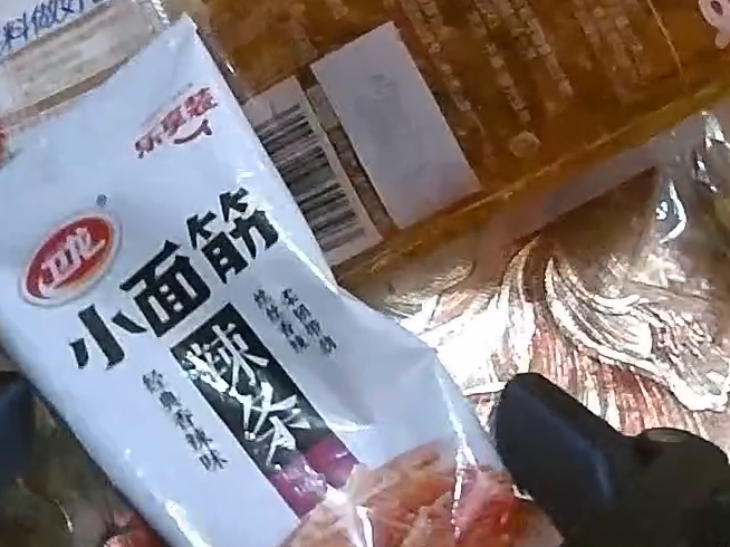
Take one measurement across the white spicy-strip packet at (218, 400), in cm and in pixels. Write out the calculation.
Physical size ~ 5.3 cm
Edges: (114, 479), (354, 299)
Size in the image = sqrt((354 - 114)**2 + (479 - 299)**2) = 300 px
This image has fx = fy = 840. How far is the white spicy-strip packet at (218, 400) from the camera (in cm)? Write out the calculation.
Distance = focal length * physical size / size in the image = 840 * 5.3 / 300 = 14.8 cm
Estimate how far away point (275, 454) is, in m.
0.138
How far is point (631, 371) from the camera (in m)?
0.155
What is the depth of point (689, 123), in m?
0.139
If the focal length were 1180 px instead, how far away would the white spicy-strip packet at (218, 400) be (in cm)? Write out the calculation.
Distance = focal length * physical size / size in the image = 1180 * 5.3 / 300 = 20.8 cm
